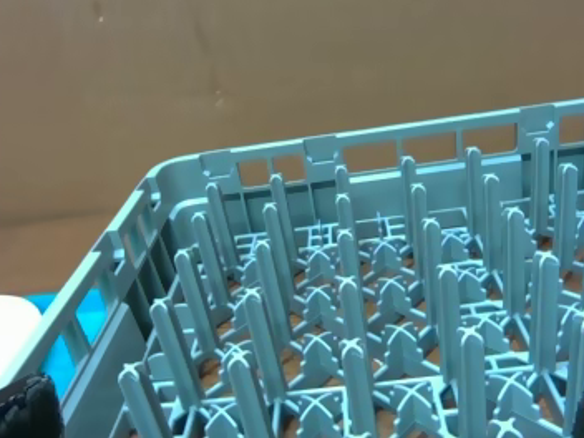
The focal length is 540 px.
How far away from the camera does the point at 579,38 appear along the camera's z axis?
0.53 meters

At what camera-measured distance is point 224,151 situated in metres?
0.48

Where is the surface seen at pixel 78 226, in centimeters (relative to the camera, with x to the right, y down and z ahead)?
(-25.6, 0.9, 66.0)

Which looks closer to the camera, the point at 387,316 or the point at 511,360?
the point at 511,360

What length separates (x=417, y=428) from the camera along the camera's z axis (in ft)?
1.02

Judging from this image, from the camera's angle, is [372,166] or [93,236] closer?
[372,166]

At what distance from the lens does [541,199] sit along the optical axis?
454 mm

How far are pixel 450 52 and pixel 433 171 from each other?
155 mm

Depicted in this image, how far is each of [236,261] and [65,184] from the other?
30.1 centimetres

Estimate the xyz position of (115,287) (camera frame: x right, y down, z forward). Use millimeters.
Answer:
(-116, 45, 362)

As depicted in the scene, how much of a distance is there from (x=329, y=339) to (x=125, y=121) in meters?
0.38

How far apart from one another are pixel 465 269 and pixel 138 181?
0.40 m

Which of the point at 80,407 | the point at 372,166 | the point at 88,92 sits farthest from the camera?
the point at 88,92

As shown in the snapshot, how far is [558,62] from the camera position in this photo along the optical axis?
21.21 inches

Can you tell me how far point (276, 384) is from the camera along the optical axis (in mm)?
333

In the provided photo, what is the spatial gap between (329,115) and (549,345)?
357 millimetres

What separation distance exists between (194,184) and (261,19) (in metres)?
0.19

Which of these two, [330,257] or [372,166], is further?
[372,166]

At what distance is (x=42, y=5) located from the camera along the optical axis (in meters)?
0.56

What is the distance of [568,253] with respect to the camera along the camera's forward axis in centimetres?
41.4

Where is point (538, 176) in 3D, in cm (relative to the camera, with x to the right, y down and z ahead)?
(21.3, -3.6, 45.3)

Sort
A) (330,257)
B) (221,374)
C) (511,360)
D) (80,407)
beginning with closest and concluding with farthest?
(80,407) → (511,360) → (221,374) → (330,257)

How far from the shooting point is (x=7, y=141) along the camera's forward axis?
64.8 centimetres
